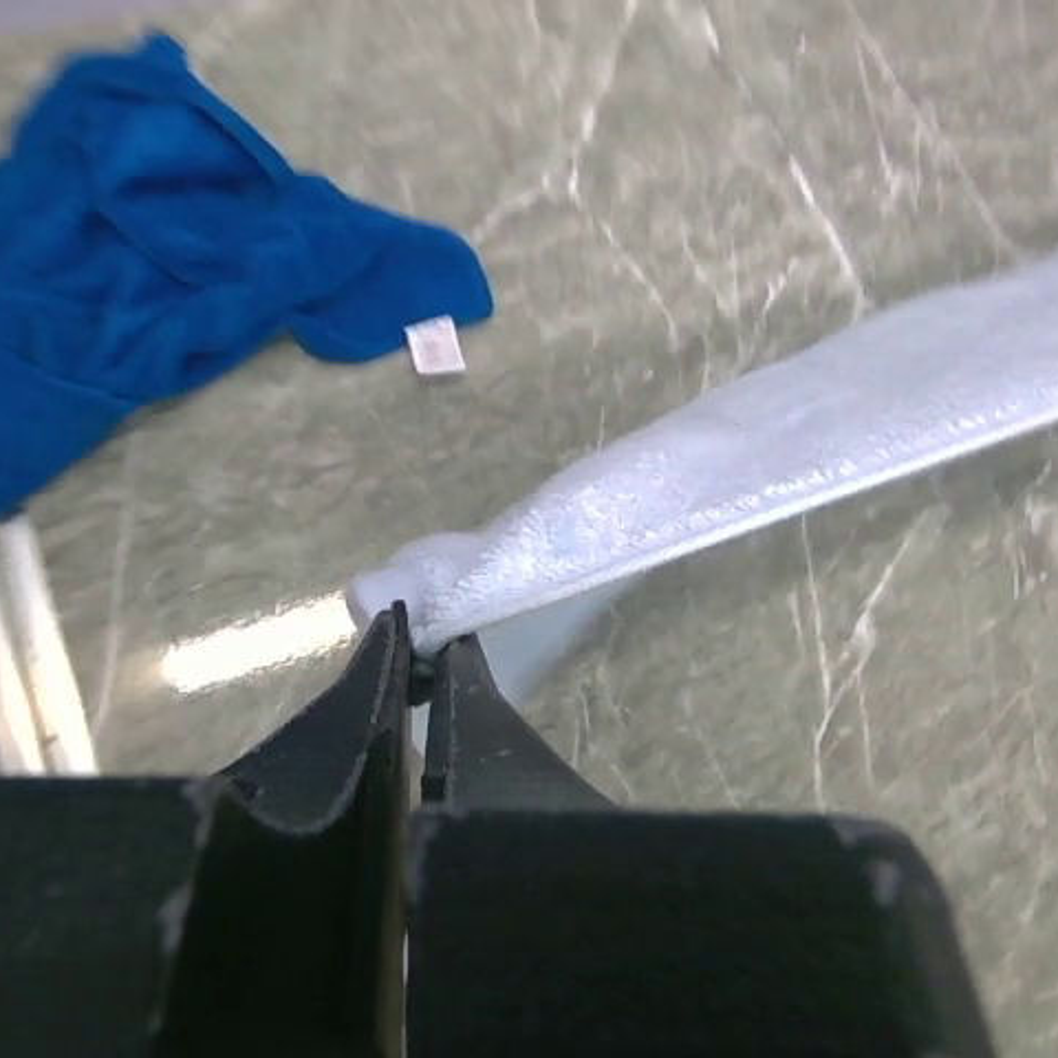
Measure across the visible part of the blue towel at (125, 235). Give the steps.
Physical span ≈ 16.7 cm
Edges: (59, 73), (189, 391)
Span in pixels = √((189 - 59)² + (391 - 73)²) = 344 px
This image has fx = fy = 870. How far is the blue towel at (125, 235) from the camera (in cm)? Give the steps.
Distance = focal length × physical span / span in pixels = 870 × 16.7 / 344 = 42.2 cm
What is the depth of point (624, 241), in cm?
48.6
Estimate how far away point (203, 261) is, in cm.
41.4
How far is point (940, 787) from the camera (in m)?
0.456
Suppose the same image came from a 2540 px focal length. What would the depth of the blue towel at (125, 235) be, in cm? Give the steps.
Distance = focal length × physical span / span in pixels = 2540 × 16.7 / 344 = 123.3 cm
